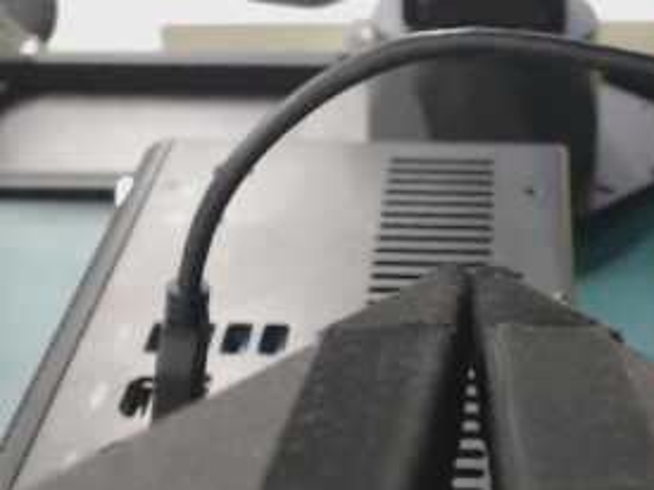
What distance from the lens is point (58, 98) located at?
935 mm

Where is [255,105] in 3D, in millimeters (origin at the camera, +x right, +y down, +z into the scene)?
(-42, -82, 926)

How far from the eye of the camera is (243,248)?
1.276 ft

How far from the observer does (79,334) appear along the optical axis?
0.357 meters

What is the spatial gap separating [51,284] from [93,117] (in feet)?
0.625

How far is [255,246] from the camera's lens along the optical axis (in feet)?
1.280

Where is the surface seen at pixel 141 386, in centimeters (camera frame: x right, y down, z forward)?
(-4.0, 3.1, 34.2)

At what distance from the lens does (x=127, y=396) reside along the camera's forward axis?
13.31 inches

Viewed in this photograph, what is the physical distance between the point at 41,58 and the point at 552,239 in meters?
0.616

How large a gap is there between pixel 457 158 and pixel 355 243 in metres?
0.057

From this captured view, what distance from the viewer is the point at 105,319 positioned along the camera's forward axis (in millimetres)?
361

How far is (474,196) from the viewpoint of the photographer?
414 mm

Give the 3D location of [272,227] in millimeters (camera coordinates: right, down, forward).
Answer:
(-14, -5, 399)

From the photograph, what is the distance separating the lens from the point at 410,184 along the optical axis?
1.377 feet

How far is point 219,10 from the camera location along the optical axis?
3.494 feet
